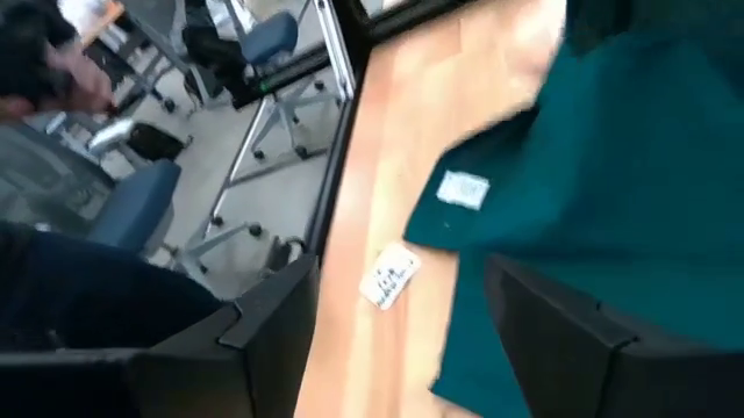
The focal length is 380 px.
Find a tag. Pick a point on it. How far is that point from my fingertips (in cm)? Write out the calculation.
Where the fingertips would meet: pixel (408, 273), depth: about 10.9 cm
Tag: pixel (396, 266), depth: about 31.1 cm
Forward = object depth - fingertip depth = 31.1 - 10.9 = 20.2 cm
Right of the fingertips: about 1.1 cm
Down from the fingertips: about 2.8 cm
Distance = sqrt(forward^2 + right^2 + down^2) = sqrt(20.2^2 + 1.1^2 + 2.8^2) = 20.4 cm
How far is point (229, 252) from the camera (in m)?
2.003
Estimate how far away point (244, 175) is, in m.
2.455
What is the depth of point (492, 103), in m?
0.369
